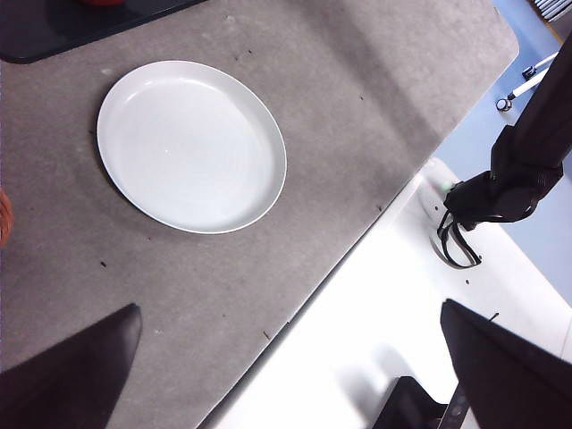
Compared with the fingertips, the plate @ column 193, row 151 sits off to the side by 10.2 centimeters to the left.
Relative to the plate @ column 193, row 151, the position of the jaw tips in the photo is lower.
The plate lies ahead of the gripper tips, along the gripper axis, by 30.4 centimeters.
